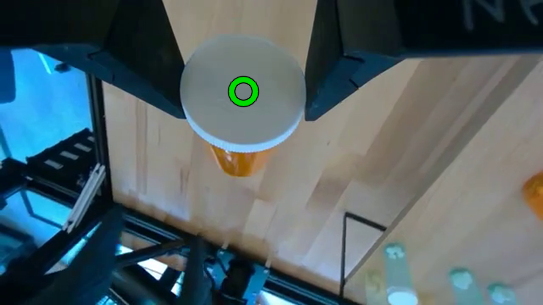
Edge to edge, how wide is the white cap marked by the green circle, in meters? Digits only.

0.046

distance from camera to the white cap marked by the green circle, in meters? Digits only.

0.097

